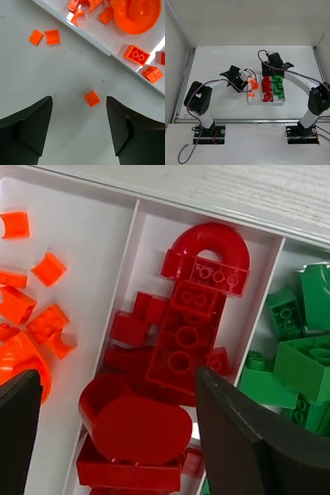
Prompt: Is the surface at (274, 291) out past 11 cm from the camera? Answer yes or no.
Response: Yes

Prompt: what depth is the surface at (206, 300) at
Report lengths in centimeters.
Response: 23.7 cm

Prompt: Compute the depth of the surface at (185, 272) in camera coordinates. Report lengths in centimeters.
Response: 24.2 cm

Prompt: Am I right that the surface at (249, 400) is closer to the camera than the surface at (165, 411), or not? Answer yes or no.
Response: Yes

